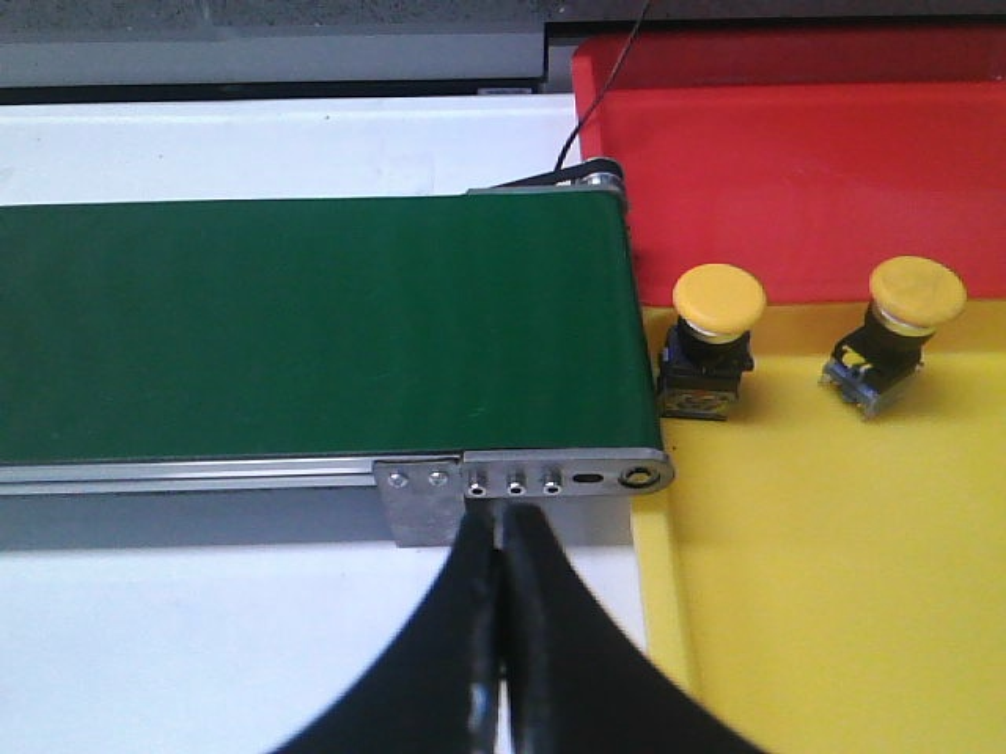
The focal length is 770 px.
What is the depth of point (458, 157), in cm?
51.9
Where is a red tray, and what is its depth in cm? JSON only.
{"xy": [797, 156], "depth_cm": 50.6}
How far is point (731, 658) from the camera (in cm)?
30.8
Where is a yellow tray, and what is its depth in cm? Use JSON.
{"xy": [822, 545], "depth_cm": 33.6}
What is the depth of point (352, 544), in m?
0.346
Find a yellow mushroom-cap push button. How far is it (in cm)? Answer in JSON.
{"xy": [717, 297], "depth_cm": 32.6}
